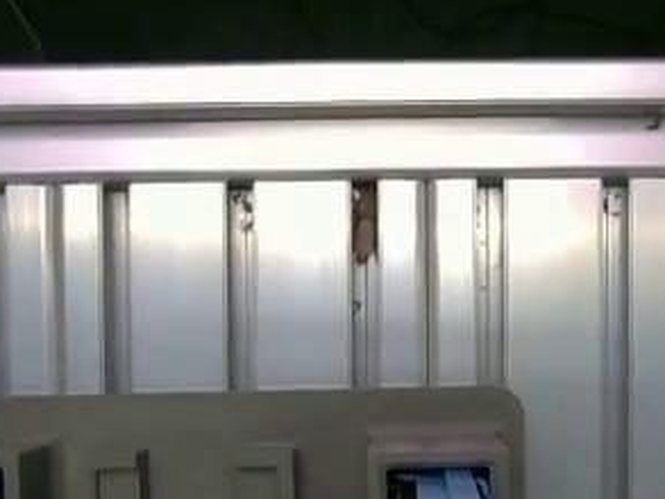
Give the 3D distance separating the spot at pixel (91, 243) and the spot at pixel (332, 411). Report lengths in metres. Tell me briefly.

The distance is about 0.095 m.

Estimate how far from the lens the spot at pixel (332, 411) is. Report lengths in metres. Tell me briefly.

Close to 0.277 m.

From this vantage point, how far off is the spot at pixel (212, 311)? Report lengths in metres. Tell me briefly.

The spot at pixel (212, 311) sits about 0.293 m away.

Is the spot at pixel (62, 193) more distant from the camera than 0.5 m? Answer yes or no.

no

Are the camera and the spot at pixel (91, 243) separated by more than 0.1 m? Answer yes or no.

yes

